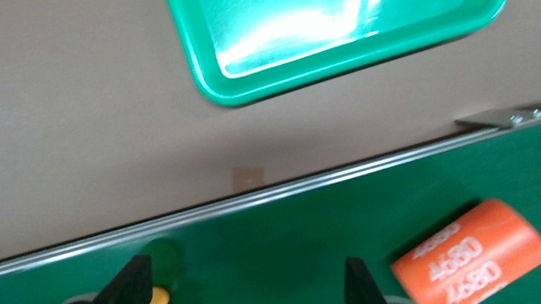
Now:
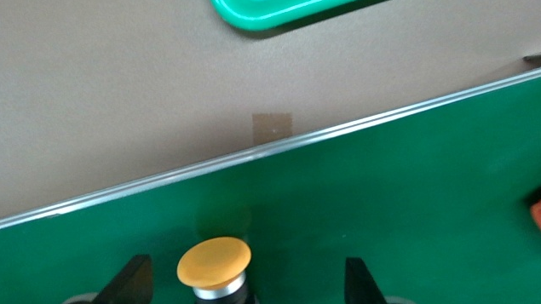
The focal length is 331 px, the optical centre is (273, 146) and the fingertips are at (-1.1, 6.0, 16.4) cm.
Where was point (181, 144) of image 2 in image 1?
[173, 191]
